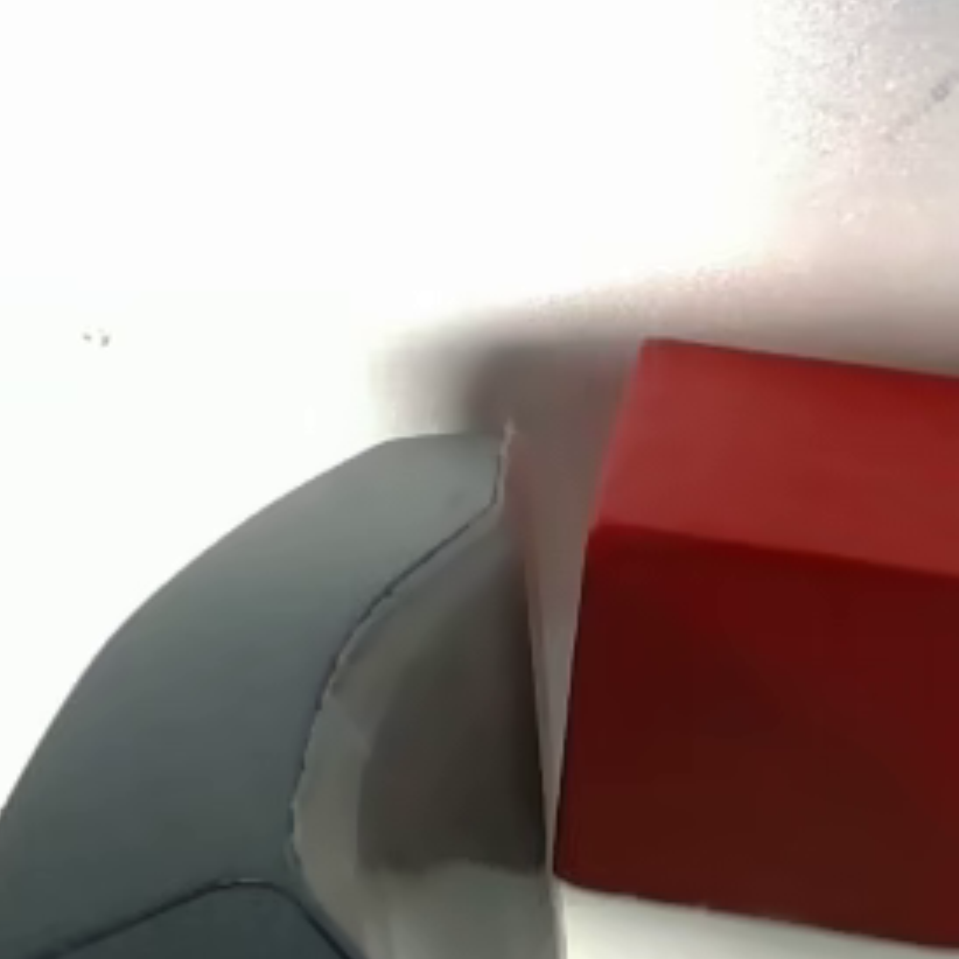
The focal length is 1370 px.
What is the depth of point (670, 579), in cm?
10.7
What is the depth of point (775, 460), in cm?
11.6
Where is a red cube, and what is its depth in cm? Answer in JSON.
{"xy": [841, 596], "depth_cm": 10.5}
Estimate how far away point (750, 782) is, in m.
0.115
